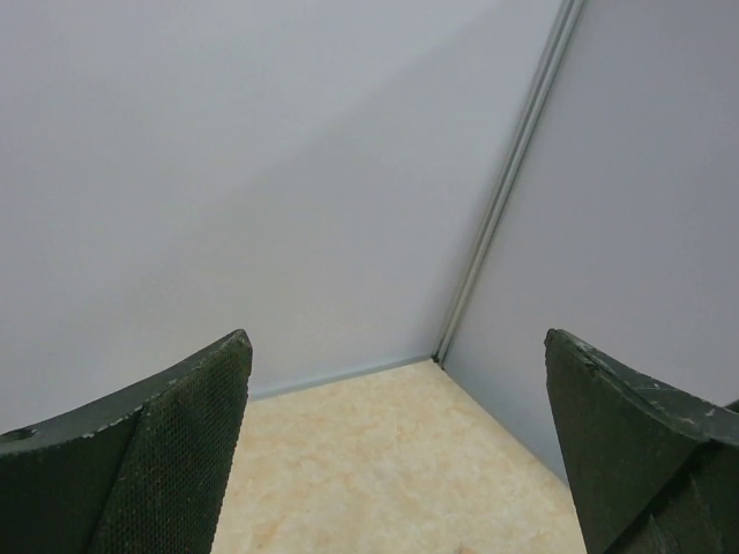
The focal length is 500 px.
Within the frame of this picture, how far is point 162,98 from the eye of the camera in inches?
24.15

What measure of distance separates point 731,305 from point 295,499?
731 mm

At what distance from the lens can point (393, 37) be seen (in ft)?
2.424

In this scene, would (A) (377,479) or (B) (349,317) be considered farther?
(B) (349,317)

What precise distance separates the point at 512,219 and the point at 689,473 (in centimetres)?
102.1

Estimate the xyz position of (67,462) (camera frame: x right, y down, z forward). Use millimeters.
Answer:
(-40, 25, 68)

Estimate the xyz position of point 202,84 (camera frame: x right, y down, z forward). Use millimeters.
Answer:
(-207, -239, 631)

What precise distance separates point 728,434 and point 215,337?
82.8 cm

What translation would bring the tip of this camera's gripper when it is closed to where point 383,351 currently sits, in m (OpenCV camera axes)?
(0.025, 0.146, 0.964)

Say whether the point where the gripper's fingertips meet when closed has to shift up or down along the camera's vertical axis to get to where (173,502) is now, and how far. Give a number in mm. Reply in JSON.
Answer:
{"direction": "down", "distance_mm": 25}

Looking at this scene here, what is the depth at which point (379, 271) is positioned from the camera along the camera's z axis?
3.220 feet

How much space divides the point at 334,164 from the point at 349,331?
0.363 metres

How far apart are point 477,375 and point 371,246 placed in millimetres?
445

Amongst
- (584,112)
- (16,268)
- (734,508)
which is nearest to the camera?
(734,508)

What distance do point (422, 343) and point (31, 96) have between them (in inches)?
34.27

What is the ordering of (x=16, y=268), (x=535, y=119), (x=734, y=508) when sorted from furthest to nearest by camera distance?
(x=535, y=119) → (x=16, y=268) → (x=734, y=508)

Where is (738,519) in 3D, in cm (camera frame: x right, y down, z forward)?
(4.8, 3.2, 6.2)

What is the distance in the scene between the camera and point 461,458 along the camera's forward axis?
2.999ft

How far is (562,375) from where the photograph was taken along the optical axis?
12.9 cm

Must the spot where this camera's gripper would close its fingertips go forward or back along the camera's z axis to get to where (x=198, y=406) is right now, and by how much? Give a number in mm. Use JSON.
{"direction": "back", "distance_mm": 39}

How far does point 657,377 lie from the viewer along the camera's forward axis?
2.719 ft

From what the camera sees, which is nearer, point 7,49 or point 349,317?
point 7,49

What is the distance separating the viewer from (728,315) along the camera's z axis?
736mm

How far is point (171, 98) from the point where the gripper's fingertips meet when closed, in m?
0.582

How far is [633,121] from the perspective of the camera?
2.724 ft

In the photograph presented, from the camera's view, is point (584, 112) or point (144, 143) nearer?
point (144, 143)

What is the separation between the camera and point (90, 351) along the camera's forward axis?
2.378 ft
